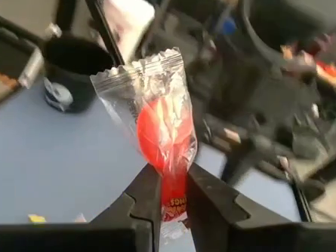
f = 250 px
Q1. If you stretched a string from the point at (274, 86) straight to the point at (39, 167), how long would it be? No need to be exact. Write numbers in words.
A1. thirty-seven centimetres

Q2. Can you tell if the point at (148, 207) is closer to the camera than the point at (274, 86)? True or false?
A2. true

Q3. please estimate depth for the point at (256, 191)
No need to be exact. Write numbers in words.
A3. sixty-three centimetres

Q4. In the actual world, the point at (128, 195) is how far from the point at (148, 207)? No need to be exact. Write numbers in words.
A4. one centimetre

